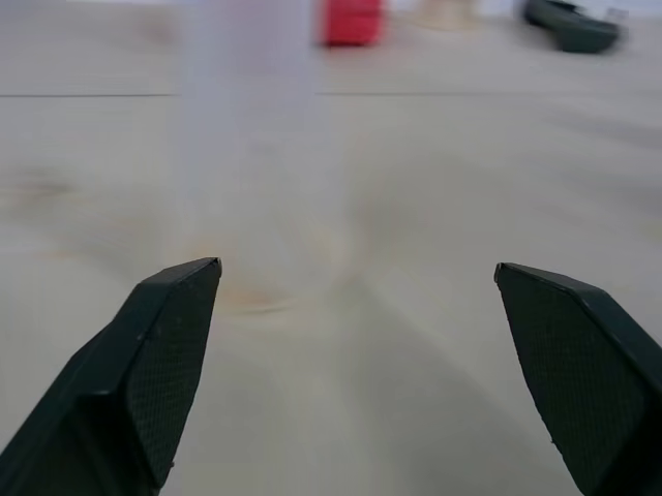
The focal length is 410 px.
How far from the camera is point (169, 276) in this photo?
79mm

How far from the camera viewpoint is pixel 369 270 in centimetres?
17.7

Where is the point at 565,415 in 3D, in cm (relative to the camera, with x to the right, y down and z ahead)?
(4.3, 3.0, 7.2)

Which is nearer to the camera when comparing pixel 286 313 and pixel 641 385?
pixel 641 385

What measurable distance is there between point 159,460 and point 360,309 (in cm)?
10.3

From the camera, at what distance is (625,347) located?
0.200 ft

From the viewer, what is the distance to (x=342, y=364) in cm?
13.8

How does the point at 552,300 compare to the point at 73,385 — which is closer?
the point at 73,385

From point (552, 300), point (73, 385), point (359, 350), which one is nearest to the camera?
point (73, 385)

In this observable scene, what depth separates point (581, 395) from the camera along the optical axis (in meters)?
0.068

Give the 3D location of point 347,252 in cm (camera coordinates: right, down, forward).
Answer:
(0.8, 0.1, 18.6)

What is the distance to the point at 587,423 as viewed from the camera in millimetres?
66

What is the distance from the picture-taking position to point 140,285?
7.3 centimetres

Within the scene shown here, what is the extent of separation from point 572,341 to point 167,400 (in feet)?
0.235

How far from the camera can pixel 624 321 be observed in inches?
2.63

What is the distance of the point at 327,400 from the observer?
0.409 ft

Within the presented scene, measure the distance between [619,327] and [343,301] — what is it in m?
0.106

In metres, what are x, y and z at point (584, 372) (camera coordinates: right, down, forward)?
(0.044, 0.021, 0.068)

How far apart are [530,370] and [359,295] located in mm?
86

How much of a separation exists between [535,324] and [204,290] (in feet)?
0.234

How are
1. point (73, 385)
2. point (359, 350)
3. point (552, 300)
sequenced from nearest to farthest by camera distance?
point (73, 385) < point (552, 300) < point (359, 350)
